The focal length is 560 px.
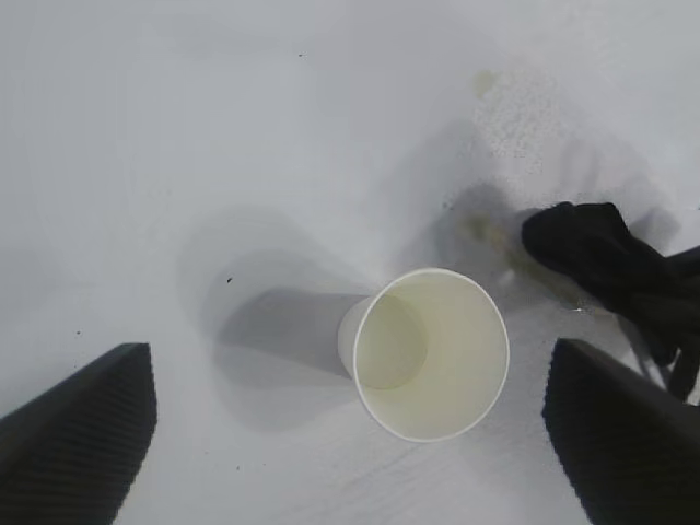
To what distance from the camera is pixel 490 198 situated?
13.17 inches

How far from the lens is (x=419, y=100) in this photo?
330 millimetres

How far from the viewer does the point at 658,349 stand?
0.34 metres

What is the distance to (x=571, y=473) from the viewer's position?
0.375 ft

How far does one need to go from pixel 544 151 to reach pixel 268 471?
0.793 ft

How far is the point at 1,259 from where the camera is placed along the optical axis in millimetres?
270

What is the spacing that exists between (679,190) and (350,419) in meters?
0.25

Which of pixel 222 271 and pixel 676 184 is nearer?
pixel 222 271

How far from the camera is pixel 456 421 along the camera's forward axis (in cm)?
24.0

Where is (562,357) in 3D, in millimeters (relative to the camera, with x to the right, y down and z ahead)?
(42, 22, 116)

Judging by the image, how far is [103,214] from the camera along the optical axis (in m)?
0.28

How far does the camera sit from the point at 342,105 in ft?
1.05

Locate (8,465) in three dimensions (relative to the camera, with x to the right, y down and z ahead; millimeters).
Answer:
(-45, 28, 74)

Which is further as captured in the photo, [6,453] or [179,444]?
[179,444]

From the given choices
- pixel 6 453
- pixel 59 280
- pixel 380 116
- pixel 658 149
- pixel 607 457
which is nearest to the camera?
pixel 6 453

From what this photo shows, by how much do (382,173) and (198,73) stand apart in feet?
0.37

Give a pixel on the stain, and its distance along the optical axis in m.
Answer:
(498, 234), 0.333 m

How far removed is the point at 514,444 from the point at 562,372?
22.9cm
